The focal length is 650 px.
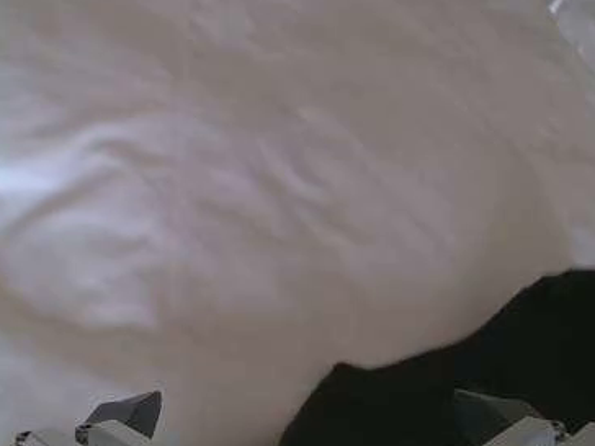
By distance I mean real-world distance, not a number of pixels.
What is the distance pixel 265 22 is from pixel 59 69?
0.752 feet

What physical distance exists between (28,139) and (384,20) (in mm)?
463

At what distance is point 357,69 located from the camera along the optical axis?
23.70 inches

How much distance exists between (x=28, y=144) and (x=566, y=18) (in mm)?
963

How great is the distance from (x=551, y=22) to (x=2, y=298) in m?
0.942

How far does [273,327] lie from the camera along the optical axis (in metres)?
0.345

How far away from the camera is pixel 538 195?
592 mm

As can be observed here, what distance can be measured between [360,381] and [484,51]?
550mm

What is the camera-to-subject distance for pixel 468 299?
45.1 centimetres

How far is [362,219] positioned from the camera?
452 millimetres

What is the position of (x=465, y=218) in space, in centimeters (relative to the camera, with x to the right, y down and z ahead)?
(13.2, -0.3, 51.5)

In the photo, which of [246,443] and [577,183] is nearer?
[246,443]

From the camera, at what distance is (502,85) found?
2.371 feet

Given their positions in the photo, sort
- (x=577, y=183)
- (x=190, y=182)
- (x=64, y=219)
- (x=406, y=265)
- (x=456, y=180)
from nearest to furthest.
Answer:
(x=64, y=219) < (x=190, y=182) < (x=406, y=265) < (x=456, y=180) < (x=577, y=183)

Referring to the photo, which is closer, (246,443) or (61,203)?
(246,443)

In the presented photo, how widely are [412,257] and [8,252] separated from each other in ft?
0.866

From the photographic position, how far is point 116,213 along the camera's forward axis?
1.140 ft

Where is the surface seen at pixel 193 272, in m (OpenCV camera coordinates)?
(-0.056, 0.027, 0.344)

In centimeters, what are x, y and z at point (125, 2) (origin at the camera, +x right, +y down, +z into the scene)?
(-13.6, -17.3, 51.0)

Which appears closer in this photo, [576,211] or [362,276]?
[362,276]

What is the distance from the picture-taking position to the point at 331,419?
1.010 feet

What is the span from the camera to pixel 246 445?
28.9 centimetres

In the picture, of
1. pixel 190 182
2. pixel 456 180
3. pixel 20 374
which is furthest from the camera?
pixel 456 180
